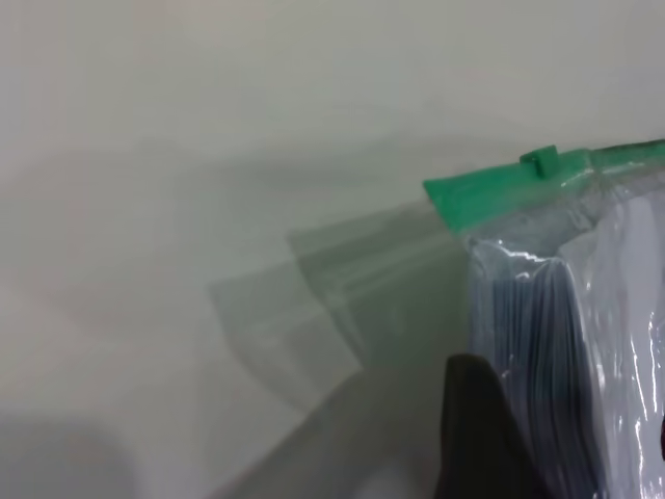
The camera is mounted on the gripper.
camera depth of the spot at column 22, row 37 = 0.131 m.
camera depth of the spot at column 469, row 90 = 0.239 m.
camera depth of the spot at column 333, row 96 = 0.189 m.
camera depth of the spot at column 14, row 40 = 0.130 m.
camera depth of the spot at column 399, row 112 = 0.207 m.
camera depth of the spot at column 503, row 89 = 0.256 m.
